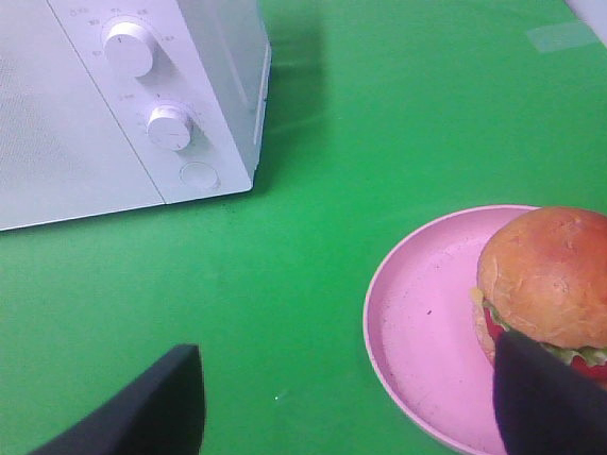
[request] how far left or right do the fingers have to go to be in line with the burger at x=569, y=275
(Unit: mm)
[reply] Right by 126 mm.
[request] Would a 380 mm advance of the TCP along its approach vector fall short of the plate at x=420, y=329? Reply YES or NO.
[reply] NO.
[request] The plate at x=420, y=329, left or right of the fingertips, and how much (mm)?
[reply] Right by 64 mm.
